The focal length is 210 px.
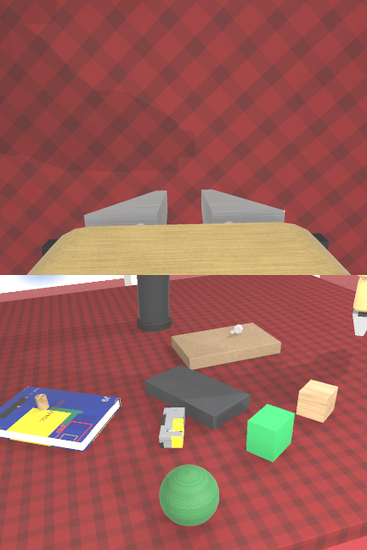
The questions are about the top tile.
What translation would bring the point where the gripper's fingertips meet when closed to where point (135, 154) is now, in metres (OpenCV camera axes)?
(-0.041, -0.026, 0.041)

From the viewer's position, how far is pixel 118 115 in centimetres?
17.4

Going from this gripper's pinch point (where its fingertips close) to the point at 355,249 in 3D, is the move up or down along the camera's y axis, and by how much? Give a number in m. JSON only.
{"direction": "down", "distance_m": 0.060}

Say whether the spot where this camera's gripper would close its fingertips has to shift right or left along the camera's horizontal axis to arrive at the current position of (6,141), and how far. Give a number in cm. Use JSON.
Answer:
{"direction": "left", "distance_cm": 15.0}

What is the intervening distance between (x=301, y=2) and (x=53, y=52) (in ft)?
0.629

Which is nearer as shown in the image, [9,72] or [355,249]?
[9,72]

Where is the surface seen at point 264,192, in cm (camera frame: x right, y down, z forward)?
(6.9, 4.7, 18.3)

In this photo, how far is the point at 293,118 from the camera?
0.171 metres

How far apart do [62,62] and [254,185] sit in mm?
186

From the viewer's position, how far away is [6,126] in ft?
0.581

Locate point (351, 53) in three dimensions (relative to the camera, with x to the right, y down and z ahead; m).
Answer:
(0.128, -0.064, 0.162)

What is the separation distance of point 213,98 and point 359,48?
0.116 meters

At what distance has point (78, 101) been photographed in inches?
6.79

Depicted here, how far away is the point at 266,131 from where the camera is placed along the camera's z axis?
0.174 metres

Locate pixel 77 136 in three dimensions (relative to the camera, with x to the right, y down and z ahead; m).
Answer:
(-0.088, -0.001, 0.177)

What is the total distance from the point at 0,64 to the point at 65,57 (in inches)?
2.06

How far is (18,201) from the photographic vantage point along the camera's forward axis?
0.620 ft

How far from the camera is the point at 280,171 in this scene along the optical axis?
179 mm

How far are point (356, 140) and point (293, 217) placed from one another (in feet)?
0.268

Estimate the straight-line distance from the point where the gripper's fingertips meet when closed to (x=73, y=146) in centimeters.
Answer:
10.7

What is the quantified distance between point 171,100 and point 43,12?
0.116m

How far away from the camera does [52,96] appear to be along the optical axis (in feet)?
0.564

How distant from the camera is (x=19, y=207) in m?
0.190
